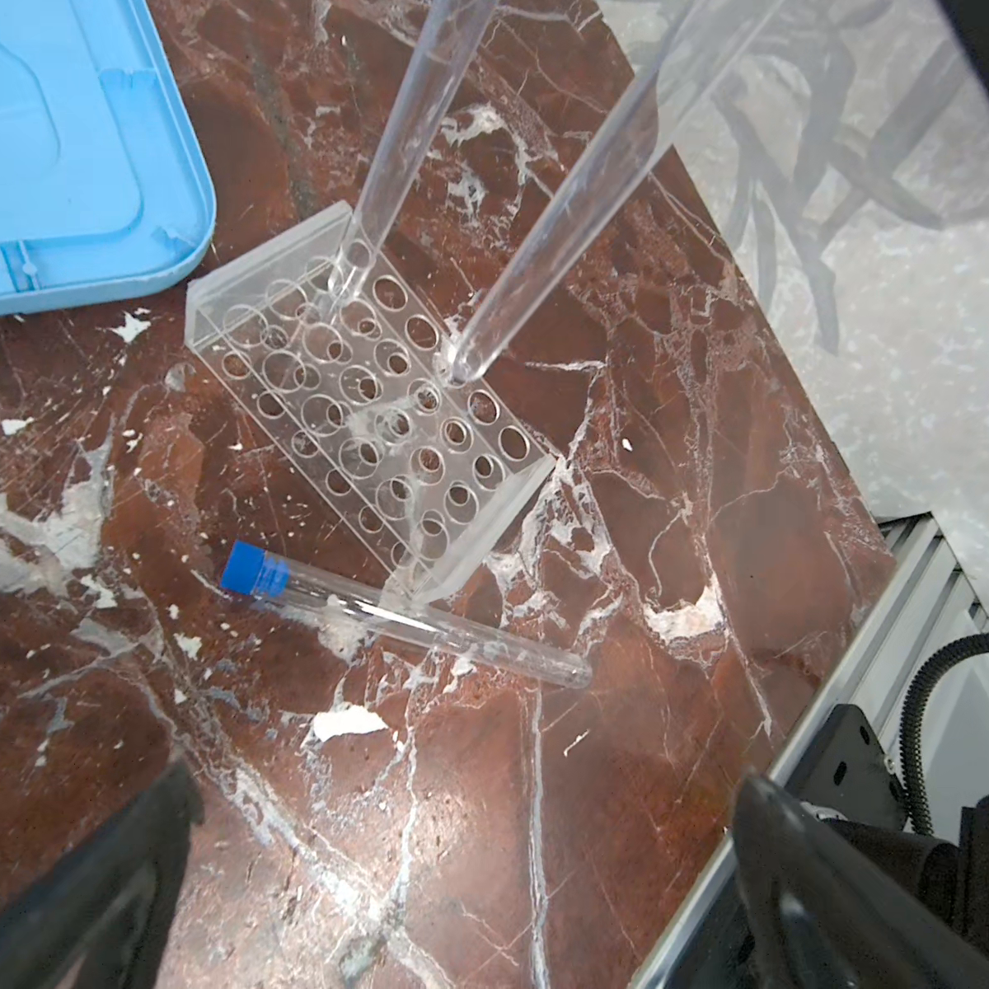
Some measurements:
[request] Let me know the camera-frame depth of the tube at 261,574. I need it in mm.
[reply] Approximately 192 millimetres.
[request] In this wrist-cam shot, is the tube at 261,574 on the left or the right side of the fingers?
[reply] Left.
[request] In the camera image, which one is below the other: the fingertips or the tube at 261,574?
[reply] The fingertips.
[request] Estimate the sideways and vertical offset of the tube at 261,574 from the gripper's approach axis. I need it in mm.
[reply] 66 millimetres to the left, then 22 millimetres down.
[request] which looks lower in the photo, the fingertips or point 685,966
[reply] Point 685,966.
